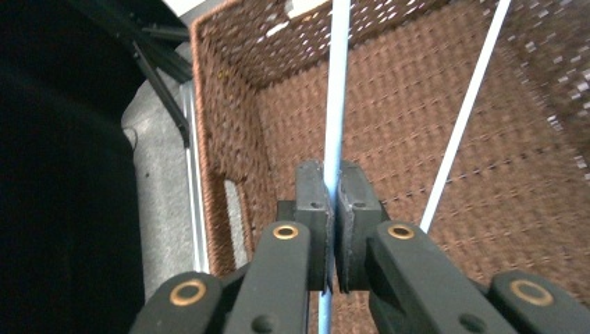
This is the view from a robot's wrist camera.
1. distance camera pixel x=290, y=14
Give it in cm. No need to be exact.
32 centimetres
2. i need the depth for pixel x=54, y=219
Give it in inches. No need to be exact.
35 inches
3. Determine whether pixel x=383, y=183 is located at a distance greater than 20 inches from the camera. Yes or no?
No
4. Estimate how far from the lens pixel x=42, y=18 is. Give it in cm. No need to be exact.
93 centimetres
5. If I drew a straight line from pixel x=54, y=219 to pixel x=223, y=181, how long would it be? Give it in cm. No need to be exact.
93 centimetres
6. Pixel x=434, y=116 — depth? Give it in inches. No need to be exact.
11 inches
